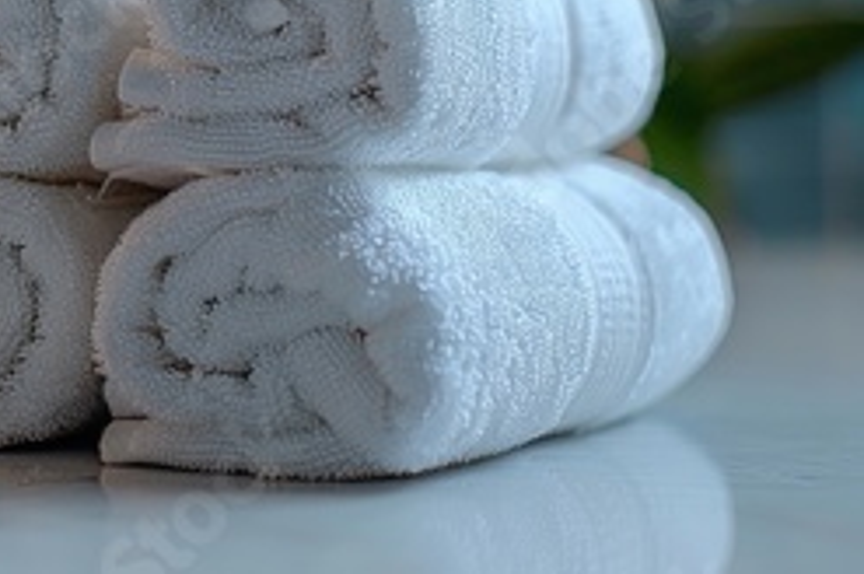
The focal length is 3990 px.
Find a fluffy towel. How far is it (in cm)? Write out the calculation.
Location: (397, 313)
Opposite edges: (103, 348), (725, 278)
Span in pixels = √((725 − 103)² + (348 − 278)²) = 626 px
Real span ≈ 22.9 cm
Distance = focal length × real span / span in pixels = 3990 × 22.9 / 626 = 146.0 cm
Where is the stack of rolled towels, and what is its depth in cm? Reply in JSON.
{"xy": [271, 162], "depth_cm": 145.6}
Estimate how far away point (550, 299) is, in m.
1.485
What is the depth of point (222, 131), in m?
1.458
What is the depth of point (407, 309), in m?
1.425
